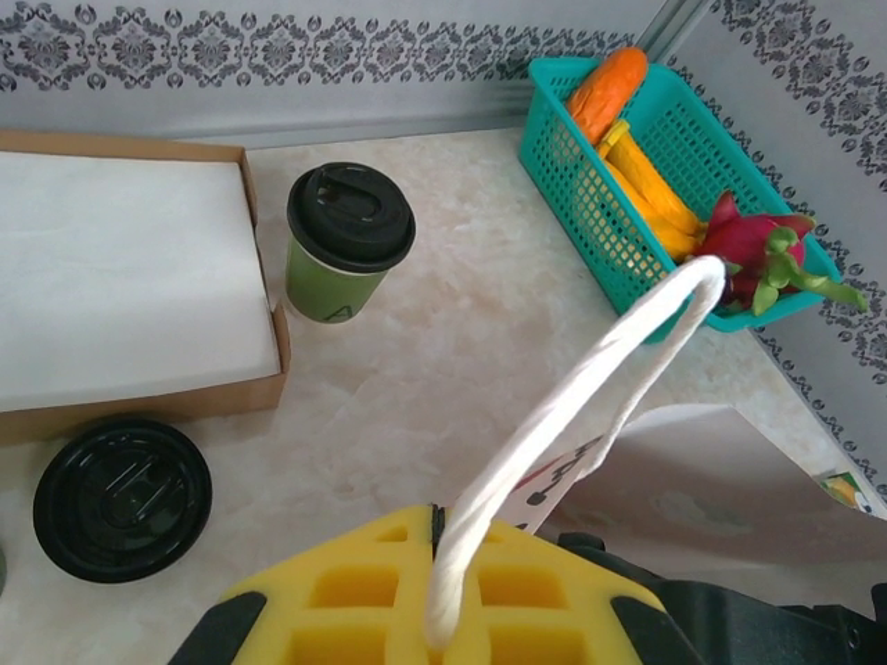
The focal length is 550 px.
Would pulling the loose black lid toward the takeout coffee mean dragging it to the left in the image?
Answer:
no
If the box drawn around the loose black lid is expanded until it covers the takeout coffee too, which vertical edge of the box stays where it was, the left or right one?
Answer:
left
